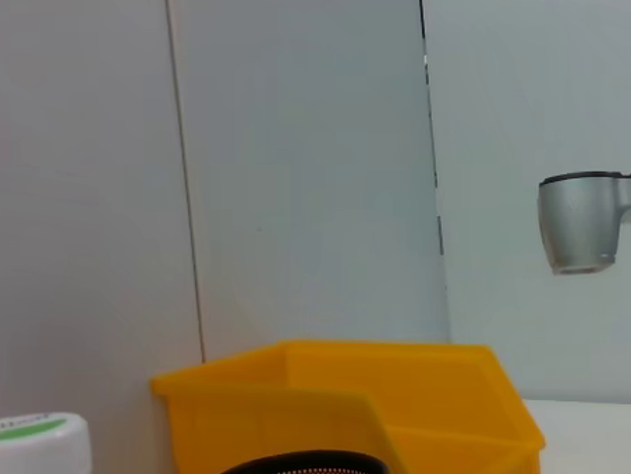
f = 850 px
### What depth would a depth sensor at the camera report for the spot at (528, 261)? No need to be exact.
The spot at (528, 261) sits about 89 cm away.

### If I'm looking through this camera, how far away is the spot at (3, 361)? No need to be exact.
The camera is 48 cm from the spot at (3, 361).

### The spot at (212, 163) and the spot at (446, 144): which is further from the camera?
The spot at (446, 144) lies farther out.

### The spot at (212, 163) from the spot at (361, 389), distance? No need to be exact.
About 20 cm apart.

### Find which of the spot at (619, 144) and the spot at (361, 389) lies farther from the camera.
The spot at (619, 144) lies farther out.

### How far does the camera sit from the spot at (534, 310)? No need to be exact.
Roughly 89 cm.

